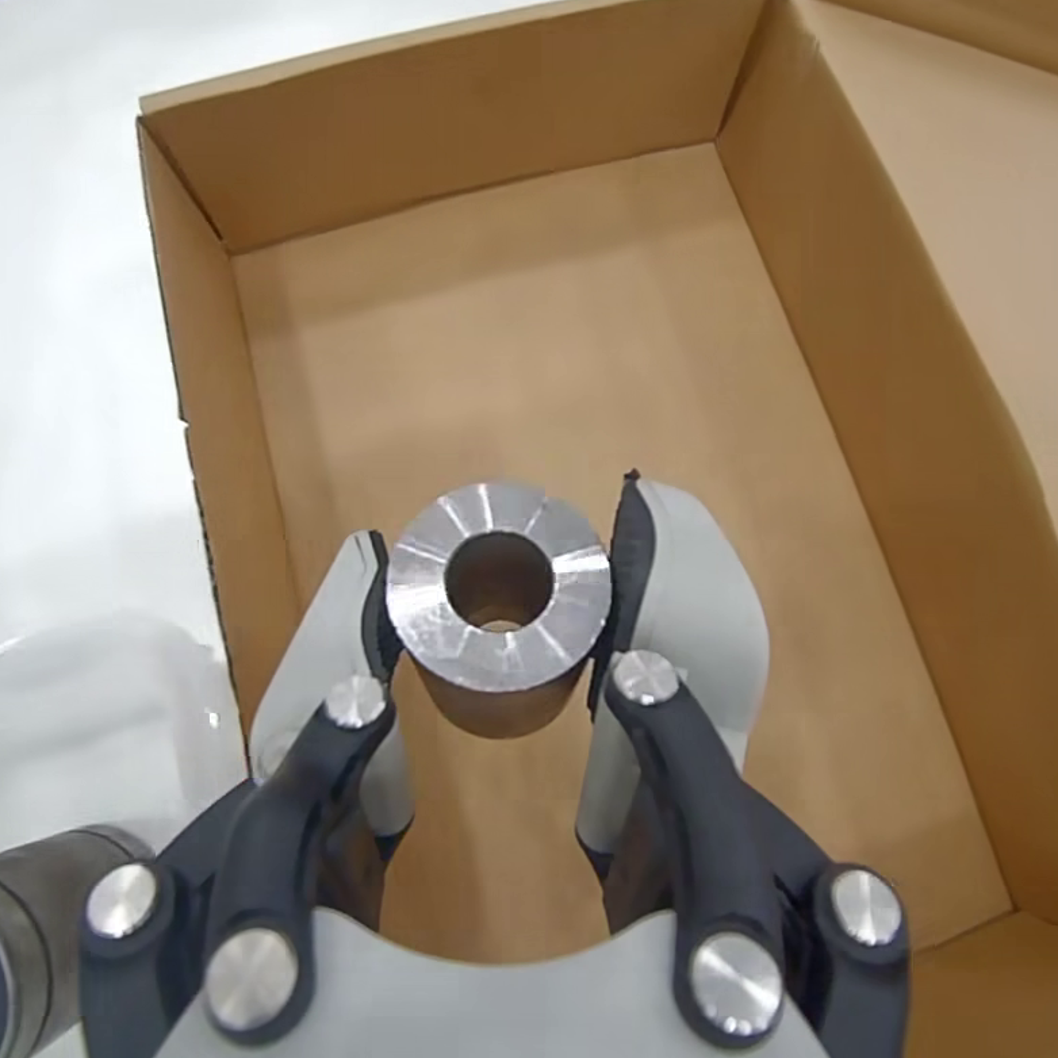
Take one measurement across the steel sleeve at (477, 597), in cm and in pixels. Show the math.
Physical size: about 3.7 cm
Edge pixels: (391, 554), (588, 652)
Apparent size = sqrt((588 - 391)^2 + (652 - 554)^2) = 220 px
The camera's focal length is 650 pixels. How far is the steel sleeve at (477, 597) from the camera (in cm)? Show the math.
Distance from the camera = focal length * physical size / apparent size = 650 * 3.7 / 220 = 10.9 cm
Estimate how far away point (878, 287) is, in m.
0.197
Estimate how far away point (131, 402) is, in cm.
23.9
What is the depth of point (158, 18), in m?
0.276
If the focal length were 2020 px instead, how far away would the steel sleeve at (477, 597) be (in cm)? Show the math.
Distance from the camera = focal length * physical size / apparent size = 2020 * 3.7 / 220 = 34.0 cm
